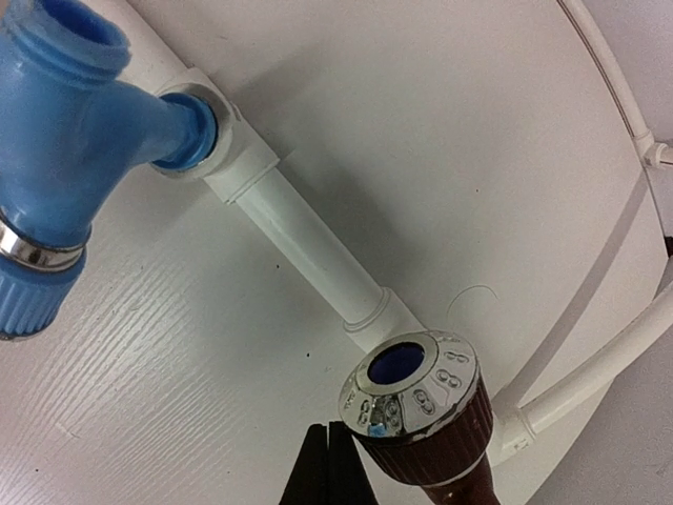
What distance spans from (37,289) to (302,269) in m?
0.12

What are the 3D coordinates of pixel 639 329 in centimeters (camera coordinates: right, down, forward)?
(22.2, 5.5, 18.9)

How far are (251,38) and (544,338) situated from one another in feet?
1.00

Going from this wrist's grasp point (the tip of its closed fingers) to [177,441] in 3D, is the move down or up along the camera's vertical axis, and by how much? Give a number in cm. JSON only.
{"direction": "down", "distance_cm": 5.8}

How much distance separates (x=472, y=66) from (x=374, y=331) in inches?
7.86

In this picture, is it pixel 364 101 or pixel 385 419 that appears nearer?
pixel 385 419

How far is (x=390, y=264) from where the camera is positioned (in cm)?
21.2

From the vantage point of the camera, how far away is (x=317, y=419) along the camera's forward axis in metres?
0.20

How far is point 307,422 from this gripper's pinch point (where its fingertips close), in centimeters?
12.0

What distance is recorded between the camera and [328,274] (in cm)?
17.4

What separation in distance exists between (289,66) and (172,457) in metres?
0.24

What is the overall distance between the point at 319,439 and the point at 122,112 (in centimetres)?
9.3

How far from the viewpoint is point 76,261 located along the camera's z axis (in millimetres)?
75

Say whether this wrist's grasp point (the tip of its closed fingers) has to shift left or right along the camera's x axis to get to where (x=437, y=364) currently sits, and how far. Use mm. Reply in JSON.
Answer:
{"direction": "right", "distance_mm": 26}

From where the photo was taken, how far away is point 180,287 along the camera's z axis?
0.18 metres

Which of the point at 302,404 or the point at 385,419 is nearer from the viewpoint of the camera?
the point at 385,419

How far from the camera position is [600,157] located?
0.28 metres

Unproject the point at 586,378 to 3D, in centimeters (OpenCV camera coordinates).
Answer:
(18.0, 8.7, 19.9)

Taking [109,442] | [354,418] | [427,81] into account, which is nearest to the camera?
[354,418]

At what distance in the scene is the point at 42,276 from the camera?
0.07 m

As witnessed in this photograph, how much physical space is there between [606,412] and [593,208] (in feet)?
0.78

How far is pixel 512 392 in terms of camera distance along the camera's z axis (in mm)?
252

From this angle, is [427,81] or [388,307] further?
[427,81]

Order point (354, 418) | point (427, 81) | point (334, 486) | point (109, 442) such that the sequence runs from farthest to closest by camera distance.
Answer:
point (427, 81), point (109, 442), point (354, 418), point (334, 486)

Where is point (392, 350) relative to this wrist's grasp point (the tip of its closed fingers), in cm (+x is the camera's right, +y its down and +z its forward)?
(1.5, -2.4, 0.3)

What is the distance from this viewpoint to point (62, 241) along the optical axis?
6.8 cm

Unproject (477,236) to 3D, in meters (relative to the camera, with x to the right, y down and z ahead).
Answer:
(0.101, -0.012, 0.231)
